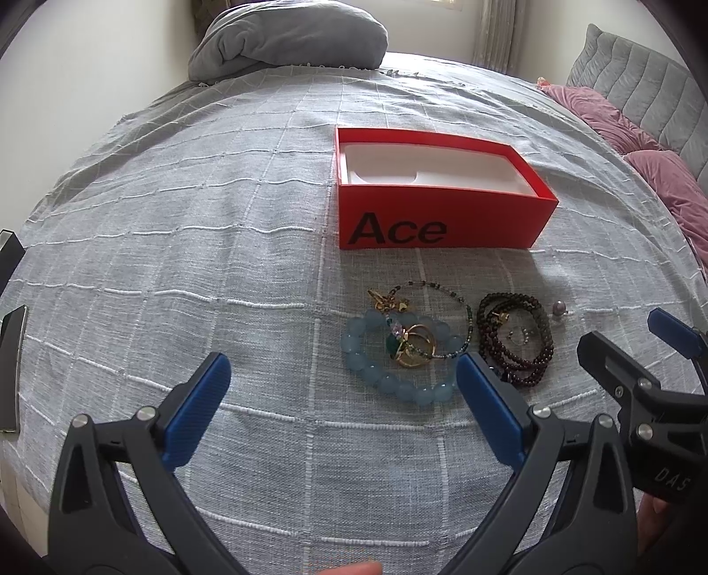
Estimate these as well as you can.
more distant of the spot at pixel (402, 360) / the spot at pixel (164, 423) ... the spot at pixel (402, 360)
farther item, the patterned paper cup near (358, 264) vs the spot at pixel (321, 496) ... no patterned paper cup visible
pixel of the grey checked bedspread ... (176, 265)
